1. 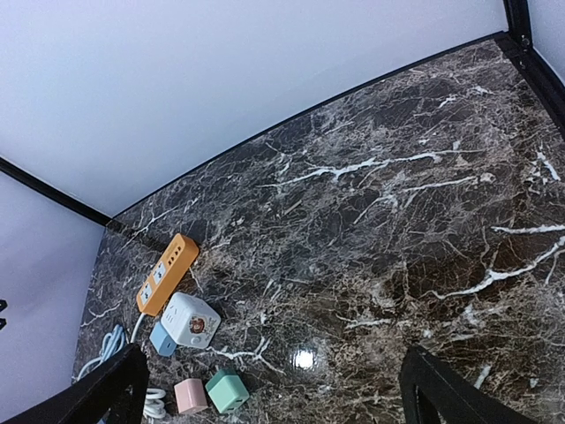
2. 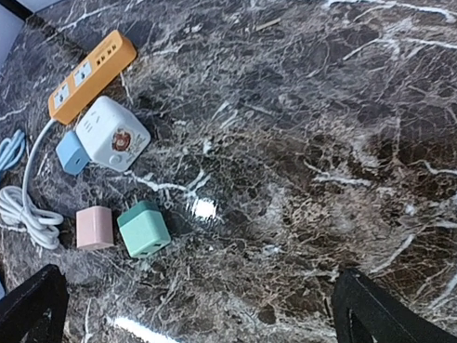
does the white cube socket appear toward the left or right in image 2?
Left.
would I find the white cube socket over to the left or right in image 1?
Left.
